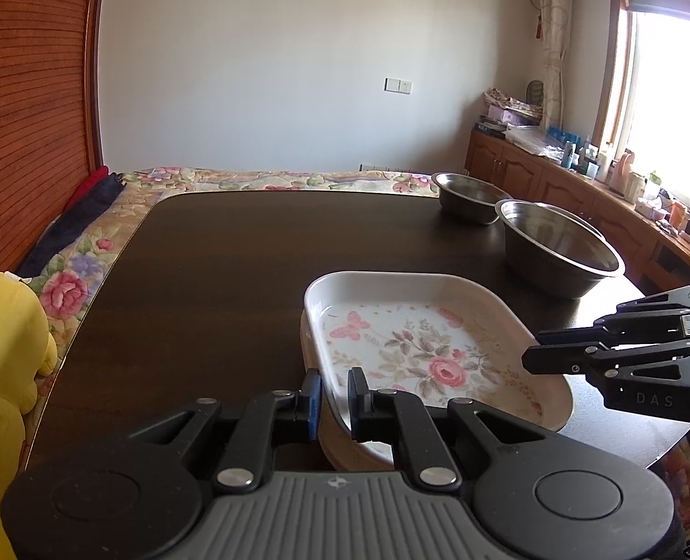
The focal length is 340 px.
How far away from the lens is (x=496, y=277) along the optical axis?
352 mm

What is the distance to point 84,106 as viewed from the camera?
79.0 centimetres

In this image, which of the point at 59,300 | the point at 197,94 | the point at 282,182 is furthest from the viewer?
the point at 197,94

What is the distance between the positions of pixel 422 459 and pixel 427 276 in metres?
0.185

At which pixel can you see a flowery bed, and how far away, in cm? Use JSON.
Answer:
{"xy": [267, 178], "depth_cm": 130.6}

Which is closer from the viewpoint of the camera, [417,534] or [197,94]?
[417,534]

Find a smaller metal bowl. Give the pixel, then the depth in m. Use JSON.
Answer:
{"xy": [467, 199], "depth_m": 0.432}

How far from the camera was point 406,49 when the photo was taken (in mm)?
1769

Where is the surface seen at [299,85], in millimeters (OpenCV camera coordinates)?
(-264, -1165, 1812)

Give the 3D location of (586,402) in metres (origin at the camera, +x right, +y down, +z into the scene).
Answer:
(0.191, 0.093, 0.210)

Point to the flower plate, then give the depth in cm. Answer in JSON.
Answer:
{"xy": [423, 347], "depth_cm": 20.9}

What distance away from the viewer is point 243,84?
5.683 feet

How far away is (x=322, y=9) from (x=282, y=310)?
2067 mm

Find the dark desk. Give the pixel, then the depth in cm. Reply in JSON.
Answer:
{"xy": [225, 273], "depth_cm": 29.8}

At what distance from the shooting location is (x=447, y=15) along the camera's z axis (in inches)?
64.80

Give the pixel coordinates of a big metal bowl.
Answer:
(559, 250)

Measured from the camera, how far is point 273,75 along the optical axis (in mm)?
1744

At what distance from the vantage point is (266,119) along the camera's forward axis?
1888 millimetres

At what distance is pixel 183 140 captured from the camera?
6.003ft

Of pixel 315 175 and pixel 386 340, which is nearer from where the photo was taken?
pixel 386 340

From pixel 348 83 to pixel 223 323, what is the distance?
2.031 meters

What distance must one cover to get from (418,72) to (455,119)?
0.417 m
